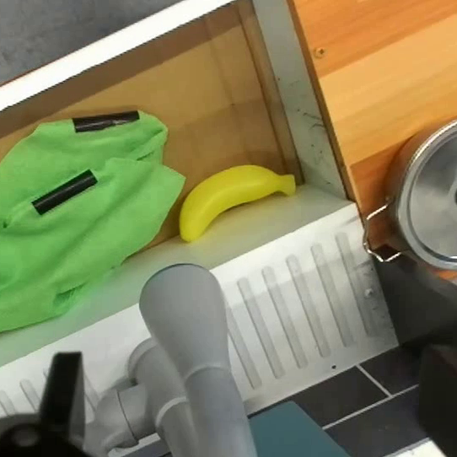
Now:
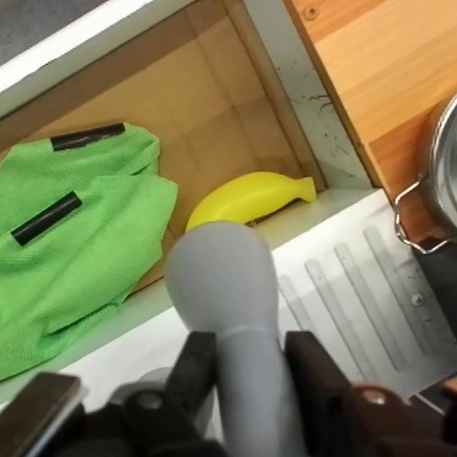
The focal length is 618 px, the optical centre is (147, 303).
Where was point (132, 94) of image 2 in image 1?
[148, 85]
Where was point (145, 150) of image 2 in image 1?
[154, 137]
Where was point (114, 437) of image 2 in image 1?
on the gripper
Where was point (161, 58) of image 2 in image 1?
[176, 55]
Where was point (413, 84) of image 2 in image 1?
[392, 121]
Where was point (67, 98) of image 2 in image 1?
[89, 82]
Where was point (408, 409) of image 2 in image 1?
on the gripper
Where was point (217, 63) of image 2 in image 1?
[225, 64]
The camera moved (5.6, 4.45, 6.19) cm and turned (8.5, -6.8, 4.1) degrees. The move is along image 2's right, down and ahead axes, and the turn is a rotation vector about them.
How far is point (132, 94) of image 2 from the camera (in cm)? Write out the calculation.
Same point in image 1: (148, 85)
Lens distortion: small
Corrected for the turn = (148, 85) rotated by (-8.5, 6.8, -4.1) degrees = (208, 181)
Disparity in y = 181 - 94 = 87 px
Pixels from centre = 181 - 303 = -122 px
Depth = (focal length * move down - pixels from centre * move ahead) / disparity = (618 * 4.45 - (-122) * 6.19) / 87 = (2750.1 - (-755.18)) / 87 = 3505.28 / 87 = 40.3 cm
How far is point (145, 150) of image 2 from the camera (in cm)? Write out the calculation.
Same point in image 1: (154, 137)
Lens distortion: small
Corrected for the turn = (154, 137) rotated by (-8.5, 6.8, -4.1) degrees = (218, 229)
Disparity in y = 229 - 150 = 79 px
Pixels from centre = 229 - 303 = -74 px
Depth = (focal length * move down - pixels from centre * move ahead) / disparity = (618 * 4.45 - (-74) * 6.19) / 79 = (2750.1 - (-458.06)) / 79 = 3208.16 / 79 = 40.6 cm
